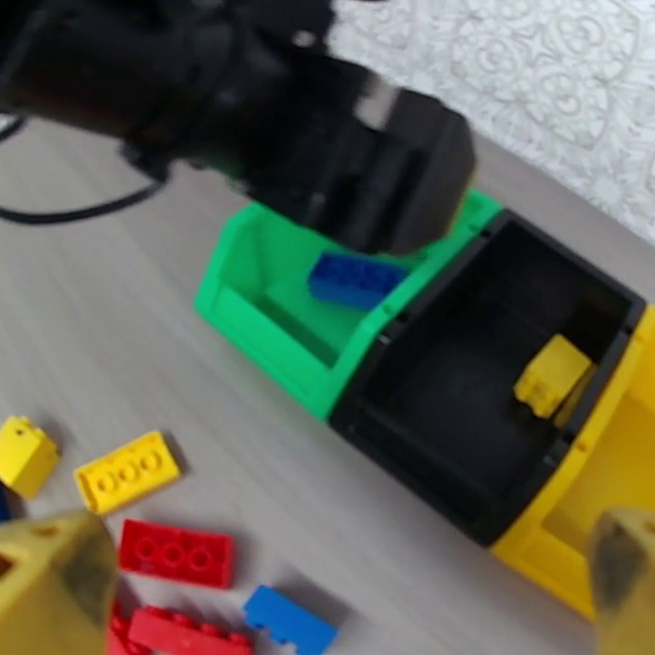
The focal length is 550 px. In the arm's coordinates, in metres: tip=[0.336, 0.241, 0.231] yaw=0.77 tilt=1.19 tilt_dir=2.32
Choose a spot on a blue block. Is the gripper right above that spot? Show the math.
Blue block: pixel (270, 611)
Spot straight below the gripper: (344, 630)
Offset right in the picture ≈ -0.038 m
Offset up in the picture ≈ 0.006 m
Picture right, in the arm's axes = (cos(yaw), sin(yaw)) = (cos(0.77), sin(0.77)) = (0.718, 0.696)
Picture up, in the arm's axes = (-sin(yaw), cos(yaw)) = (-0.696, 0.718)
Move = offset right × picture right + offset up × picture up = -0.038 × (0.718, 0.696) + 0.006 × (-0.696, 0.718) = (-0.031, -0.022) m
Goal = tip + move = (0.336, 0.241) + (-0.031, -0.022) = (0.305, 0.219) m
Length of the move = √((-0.031)² + (-0.022)²) = 0.038 m
Lined up (within 0.02 m)? 0.038 ≥ 0.02, so no
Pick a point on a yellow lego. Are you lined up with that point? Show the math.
Yellow lego: pixel (143, 465)
Spot straight below the gripper: (344, 630)
Offset right in the picture ≈ -0.125 m
Offset up in the picture ≈ 0.092 m
Picture right, in the arm's axes = (cos(yaw), sin(yaw)) = (cos(0.77), sin(0.77)) = (0.718, 0.696)
Picture up, in the arm's axes = (-sin(yaw), cos(yaw)) = (-0.696, 0.718)
Move = offset right × picture right + offset up × picture up = -0.125 × (0.718, 0.696) + 0.092 × (-0.696, 0.718) = (-0.154, -0.021) m
Goal = tip + move = (0.336, 0.241) + (-0.154, -0.021) = (0.182, 0.220) m
Length of the move = √((-0.154)² + (-0.021)²) = 0.155 m
Lined up (within 0.02 m)? 0.155 ≥ 0.02, so no
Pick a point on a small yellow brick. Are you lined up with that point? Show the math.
Small yellow brick: pixel (559, 364)
Spot straight below the gripper: (344, 630)
Offset right in the picture ≈ 0.139 m
Offset up in the picture ≈ 0.159 m
Picture right, in the arm's axes = (cos(yaw), sin(yaw)) = (cos(0.77), sin(0.77)) = (0.718, 0.696)
Picture up, in the arm's axes = (-sin(yaw), cos(yaw)) = (-0.696, 0.718)
Move = offset right × picture right + offset up × picture up = 0.139 × (0.718, 0.696) + 0.159 × (-0.696, 0.718) = (-0.011, 0.211) m
Goal = tip + move = (0.336, 0.241) + (-0.011, 0.211) = (0.325, 0.452) m
Length of the move = √((-0.011)² + 0.211²) = 0.211 m
Lined up (within 0.02 m)? 0.211 ≥ 0.02, so no
